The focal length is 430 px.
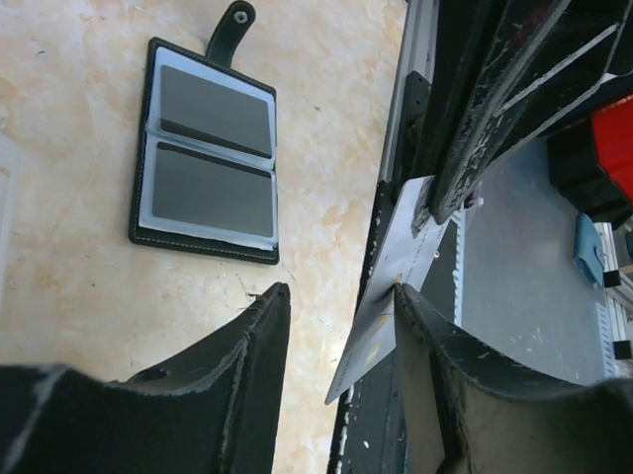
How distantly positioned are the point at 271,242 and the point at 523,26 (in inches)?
9.09

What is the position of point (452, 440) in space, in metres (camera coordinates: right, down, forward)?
(0.021, 0.031, 0.064)

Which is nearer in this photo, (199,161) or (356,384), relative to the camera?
(199,161)

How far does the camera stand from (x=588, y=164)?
0.640 metres

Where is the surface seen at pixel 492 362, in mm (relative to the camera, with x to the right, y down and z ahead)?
(33, 24, 79)

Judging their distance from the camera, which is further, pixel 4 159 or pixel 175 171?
pixel 175 171

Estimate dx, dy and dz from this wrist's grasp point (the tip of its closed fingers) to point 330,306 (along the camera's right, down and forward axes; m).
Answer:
(0.003, 0.036, 0.193)

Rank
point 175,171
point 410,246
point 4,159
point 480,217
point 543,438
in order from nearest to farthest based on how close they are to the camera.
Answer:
point 543,438
point 410,246
point 4,159
point 175,171
point 480,217

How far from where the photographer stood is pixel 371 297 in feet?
0.451

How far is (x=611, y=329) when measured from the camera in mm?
669

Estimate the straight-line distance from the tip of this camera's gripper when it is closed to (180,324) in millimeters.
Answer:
153

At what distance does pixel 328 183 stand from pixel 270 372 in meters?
0.295

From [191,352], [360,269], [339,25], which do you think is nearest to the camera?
[191,352]

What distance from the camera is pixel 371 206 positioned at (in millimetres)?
408

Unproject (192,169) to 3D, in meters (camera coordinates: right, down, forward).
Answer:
(-0.082, -0.045, 0.290)

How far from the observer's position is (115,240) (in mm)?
259

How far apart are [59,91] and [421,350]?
27.2 centimetres

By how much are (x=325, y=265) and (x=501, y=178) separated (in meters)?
0.361

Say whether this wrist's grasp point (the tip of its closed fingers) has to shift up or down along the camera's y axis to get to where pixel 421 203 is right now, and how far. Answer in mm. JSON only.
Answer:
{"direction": "up", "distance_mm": 30}

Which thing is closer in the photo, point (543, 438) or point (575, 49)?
point (543, 438)

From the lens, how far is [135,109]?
0.957 ft

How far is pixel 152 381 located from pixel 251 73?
33.8 cm

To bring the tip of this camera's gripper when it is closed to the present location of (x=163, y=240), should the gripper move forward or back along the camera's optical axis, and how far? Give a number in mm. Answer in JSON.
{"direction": "forward", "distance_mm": 118}

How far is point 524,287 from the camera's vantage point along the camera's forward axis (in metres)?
0.534

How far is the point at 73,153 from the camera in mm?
259

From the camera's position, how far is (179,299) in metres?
0.272

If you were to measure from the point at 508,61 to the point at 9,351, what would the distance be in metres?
0.247
